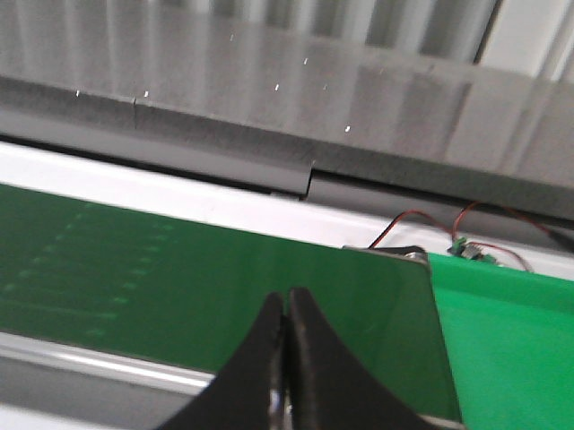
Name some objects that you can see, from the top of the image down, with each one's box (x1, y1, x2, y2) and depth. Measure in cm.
dark green board: [0, 186, 459, 420]; 31.2 cm
green mat: [430, 255, 574, 430]; 42.0 cm

